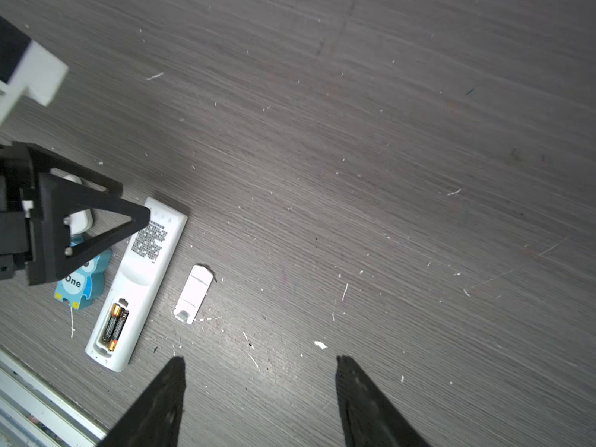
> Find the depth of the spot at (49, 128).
10.9 inches
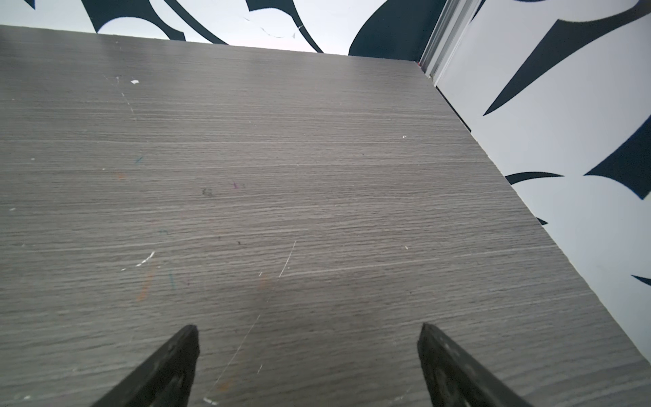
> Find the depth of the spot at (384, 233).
7.4 inches
